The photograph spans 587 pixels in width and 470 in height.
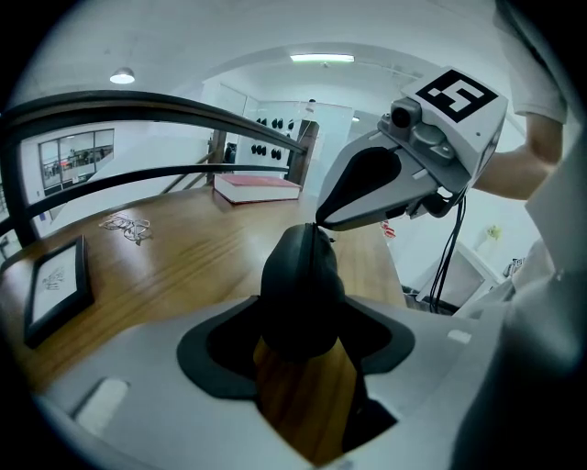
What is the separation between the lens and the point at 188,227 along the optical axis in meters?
0.21

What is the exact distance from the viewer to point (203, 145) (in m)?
1.60

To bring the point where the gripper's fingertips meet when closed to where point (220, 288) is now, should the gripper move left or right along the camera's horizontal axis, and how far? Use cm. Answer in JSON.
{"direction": "left", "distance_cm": 9.0}

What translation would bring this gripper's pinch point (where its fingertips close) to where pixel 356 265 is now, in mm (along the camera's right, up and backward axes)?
(102, -7, -121)

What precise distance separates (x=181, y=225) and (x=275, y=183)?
12.89 inches

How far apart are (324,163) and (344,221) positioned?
11.113ft

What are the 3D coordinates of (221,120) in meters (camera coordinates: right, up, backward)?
(-0.281, 0.426, -0.407)

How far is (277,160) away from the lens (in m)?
3.39

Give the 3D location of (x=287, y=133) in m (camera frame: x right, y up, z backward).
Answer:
(-0.190, 2.499, -3.074)

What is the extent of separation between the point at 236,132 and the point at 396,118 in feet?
2.15

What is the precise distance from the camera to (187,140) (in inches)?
54.48

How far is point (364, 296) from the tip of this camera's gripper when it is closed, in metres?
0.11

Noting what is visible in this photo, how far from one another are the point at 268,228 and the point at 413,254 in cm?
154.1

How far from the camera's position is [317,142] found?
2897mm

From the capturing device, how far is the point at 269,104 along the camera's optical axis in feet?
9.52

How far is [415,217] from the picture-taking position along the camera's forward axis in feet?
0.48

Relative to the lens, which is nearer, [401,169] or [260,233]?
[401,169]

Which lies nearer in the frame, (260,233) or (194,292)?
(194,292)

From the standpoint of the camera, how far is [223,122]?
1.378 ft

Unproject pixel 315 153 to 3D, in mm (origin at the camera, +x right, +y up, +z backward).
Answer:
(477, 1860, -3015)

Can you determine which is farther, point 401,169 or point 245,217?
point 245,217

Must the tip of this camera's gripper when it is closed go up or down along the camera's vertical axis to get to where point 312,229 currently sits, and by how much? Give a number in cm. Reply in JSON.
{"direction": "up", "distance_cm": 5.5}

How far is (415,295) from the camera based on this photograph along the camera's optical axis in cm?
121.9

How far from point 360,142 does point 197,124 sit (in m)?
0.54

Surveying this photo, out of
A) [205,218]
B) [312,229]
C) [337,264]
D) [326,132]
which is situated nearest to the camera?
[312,229]

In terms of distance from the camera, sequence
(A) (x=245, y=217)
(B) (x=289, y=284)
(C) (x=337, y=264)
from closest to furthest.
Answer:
(B) (x=289, y=284) → (C) (x=337, y=264) → (A) (x=245, y=217)

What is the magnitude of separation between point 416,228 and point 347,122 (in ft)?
9.09
